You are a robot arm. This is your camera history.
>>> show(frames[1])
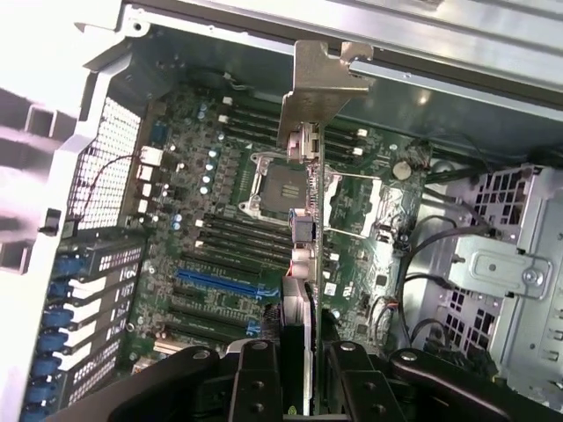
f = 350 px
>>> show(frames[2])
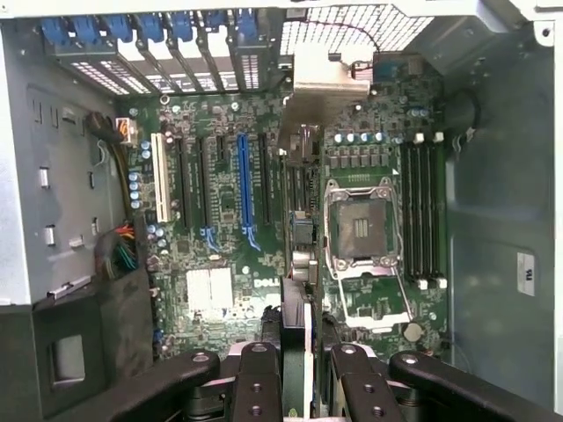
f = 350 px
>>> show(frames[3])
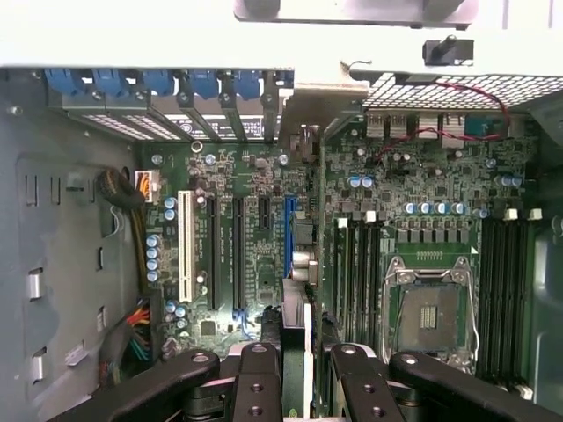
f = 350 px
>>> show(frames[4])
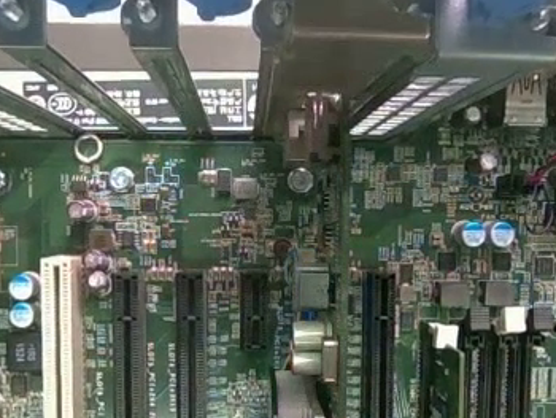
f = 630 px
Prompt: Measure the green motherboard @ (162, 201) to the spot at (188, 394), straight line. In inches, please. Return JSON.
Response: {"result_in": 2.5}

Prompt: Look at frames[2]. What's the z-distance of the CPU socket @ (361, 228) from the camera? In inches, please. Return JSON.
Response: {"result_in": 14.0}

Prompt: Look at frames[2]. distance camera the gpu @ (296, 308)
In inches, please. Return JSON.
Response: {"result_in": 5.4}

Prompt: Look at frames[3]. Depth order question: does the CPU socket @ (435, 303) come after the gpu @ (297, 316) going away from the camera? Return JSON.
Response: {"result": true}

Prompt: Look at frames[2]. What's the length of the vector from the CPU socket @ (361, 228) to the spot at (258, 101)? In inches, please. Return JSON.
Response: {"result_in": 6.6}

